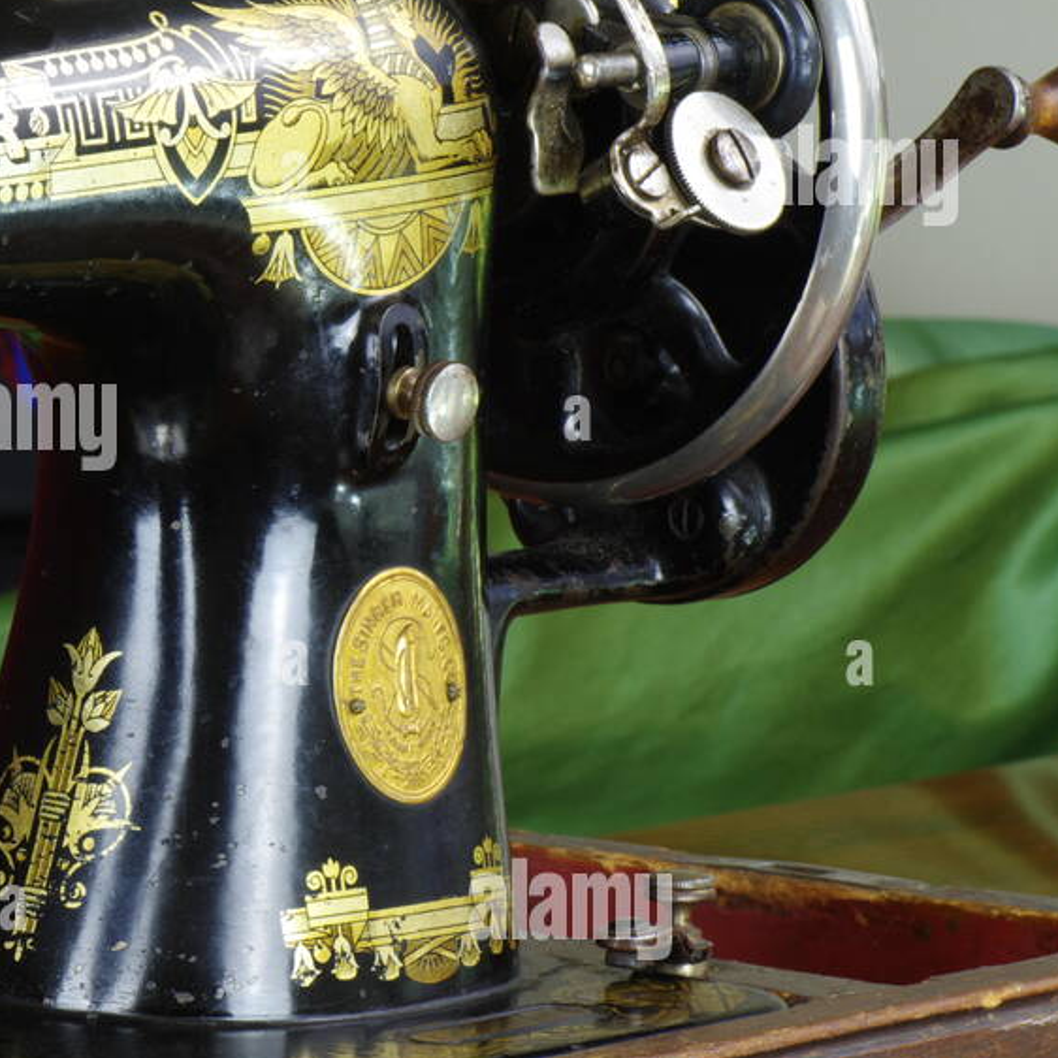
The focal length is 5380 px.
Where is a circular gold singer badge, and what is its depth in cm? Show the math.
Location: (400, 686)
Endpoints: (392, 571), (409, 801)
Size in pixels = √((409 − 392)² + (801 − 571)²) = 231 px
Real size ≈ 3.8 cm
Depth = focal length × real size ÷ size in pixels = 5380 × 3.8 ÷ 231 = 88.5 cm
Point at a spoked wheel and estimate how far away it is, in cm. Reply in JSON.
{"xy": [674, 287], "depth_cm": 89.5}
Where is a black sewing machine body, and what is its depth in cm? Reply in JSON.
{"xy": [160, 262], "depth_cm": 85.0}
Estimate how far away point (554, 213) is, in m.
0.90
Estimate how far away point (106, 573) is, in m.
0.88
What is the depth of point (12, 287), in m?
0.84
